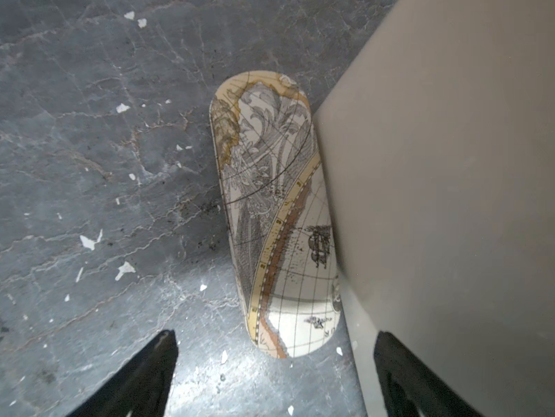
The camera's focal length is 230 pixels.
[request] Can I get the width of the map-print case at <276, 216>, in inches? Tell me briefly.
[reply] It's about 2.3 inches across.
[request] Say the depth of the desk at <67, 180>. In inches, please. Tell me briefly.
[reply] The depth is 5.2 inches.
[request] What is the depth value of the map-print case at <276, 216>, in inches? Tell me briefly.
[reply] 5.1 inches from the camera.
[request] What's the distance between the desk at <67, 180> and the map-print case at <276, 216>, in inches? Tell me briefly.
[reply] Approximately 4.7 inches.
